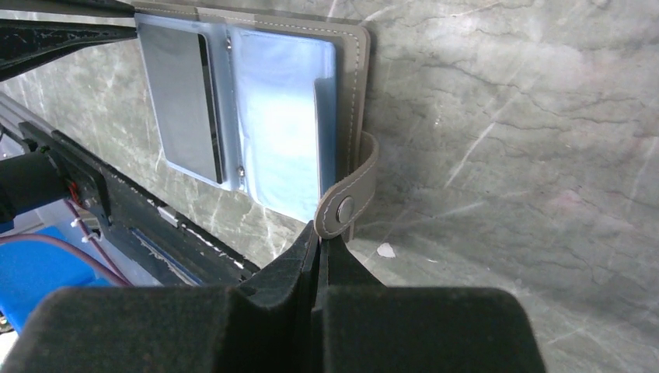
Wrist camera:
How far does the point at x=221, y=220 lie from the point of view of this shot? 25.1 centimetres
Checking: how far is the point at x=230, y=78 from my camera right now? 17.4 centimetres
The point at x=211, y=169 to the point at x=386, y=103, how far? 12.1 centimetres
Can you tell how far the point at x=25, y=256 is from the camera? 52.1 centimetres
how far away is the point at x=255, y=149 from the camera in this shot 18.1 centimetres
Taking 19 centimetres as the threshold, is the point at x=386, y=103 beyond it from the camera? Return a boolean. False
